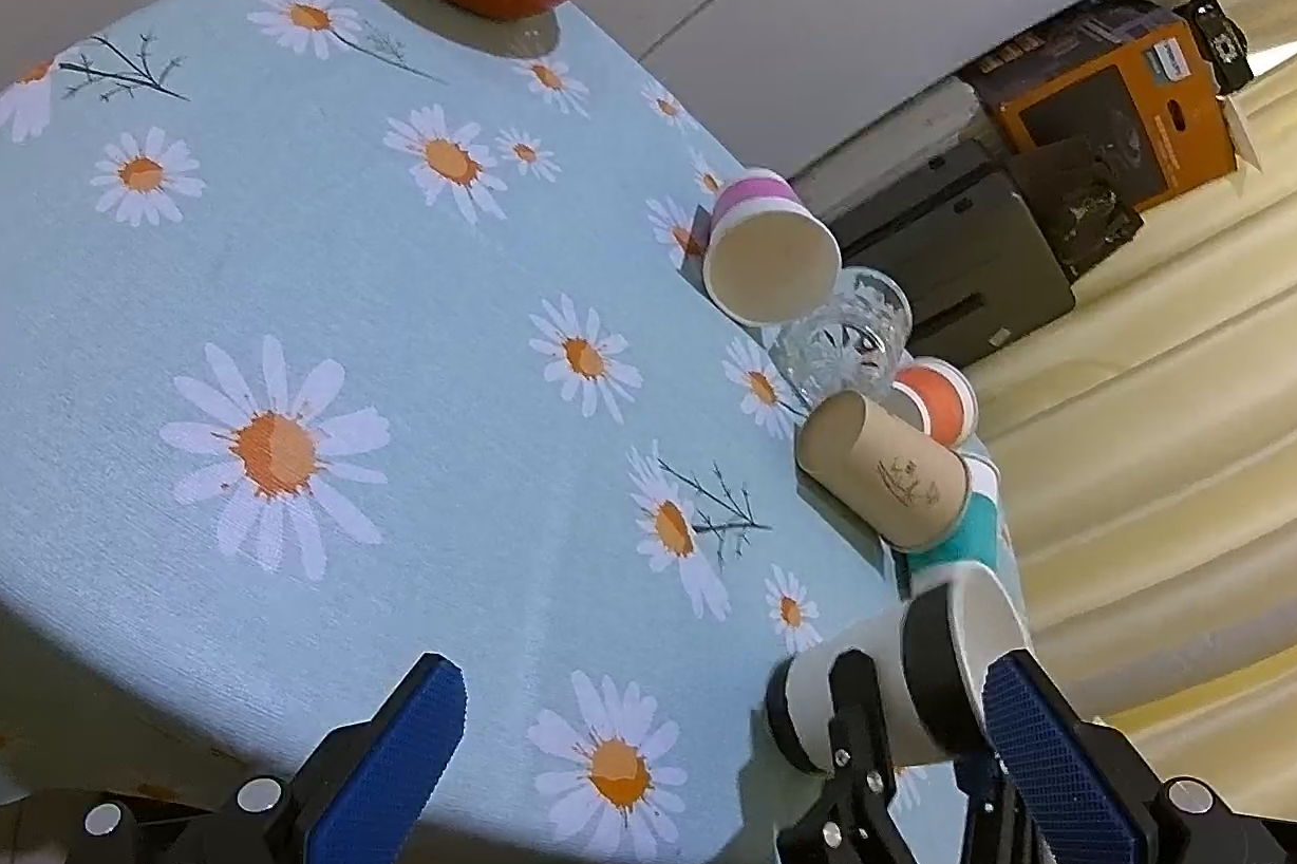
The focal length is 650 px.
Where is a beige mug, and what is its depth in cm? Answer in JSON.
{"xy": [893, 474], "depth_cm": 33.5}
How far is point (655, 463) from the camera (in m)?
0.26
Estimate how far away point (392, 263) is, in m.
0.19
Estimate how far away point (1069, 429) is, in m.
1.20
